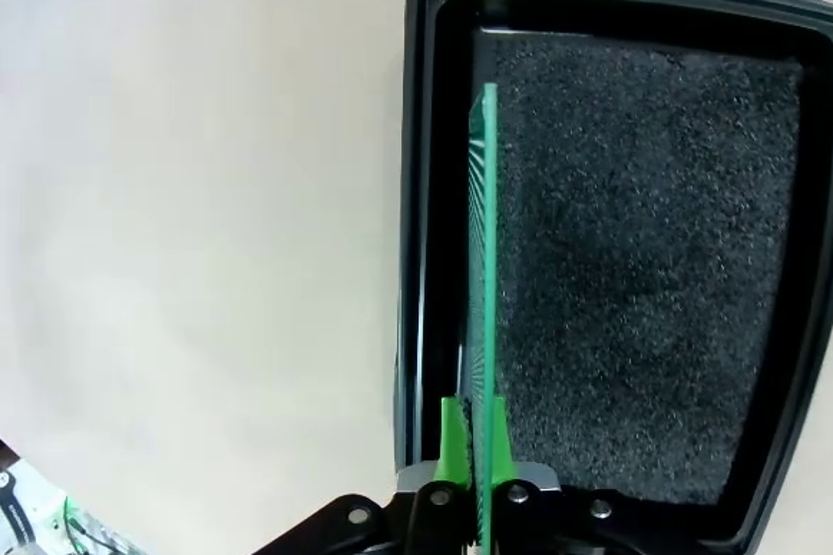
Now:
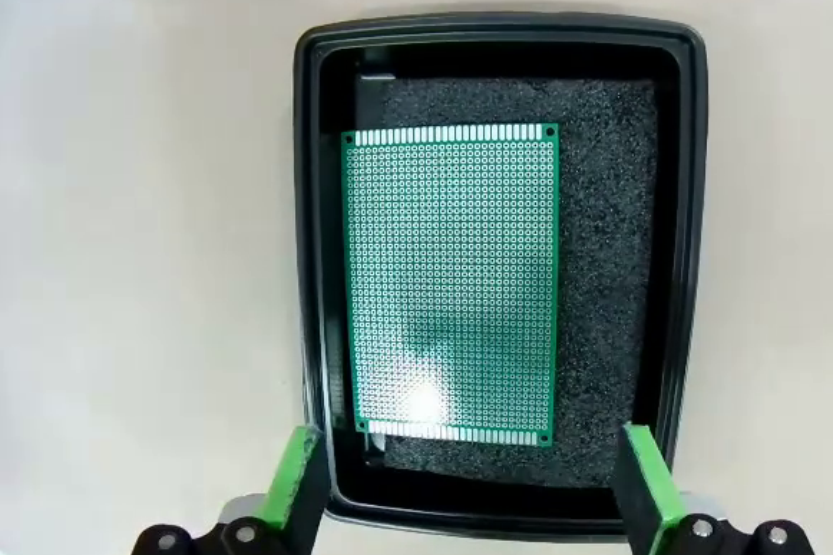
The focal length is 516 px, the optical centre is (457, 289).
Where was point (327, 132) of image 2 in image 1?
[440, 87]
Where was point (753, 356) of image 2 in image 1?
out of view
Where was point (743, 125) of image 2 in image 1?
out of view
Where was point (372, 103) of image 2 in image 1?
[488, 62]
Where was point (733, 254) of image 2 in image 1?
out of view
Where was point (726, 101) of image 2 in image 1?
out of view
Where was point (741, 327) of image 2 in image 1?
out of view
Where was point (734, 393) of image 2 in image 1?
out of view
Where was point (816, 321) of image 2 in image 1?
out of view
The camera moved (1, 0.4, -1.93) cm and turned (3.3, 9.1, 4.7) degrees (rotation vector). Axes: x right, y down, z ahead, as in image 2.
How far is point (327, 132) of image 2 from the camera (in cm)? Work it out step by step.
Match in image 1: (440, 87)
Lens distortion: too large to triangulate
Depth by eye ≈ 17.0 cm
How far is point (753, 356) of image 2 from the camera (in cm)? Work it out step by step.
Match in image 1: out of view, so can't triangulate
Depth by eye ≈ 18.4 cm
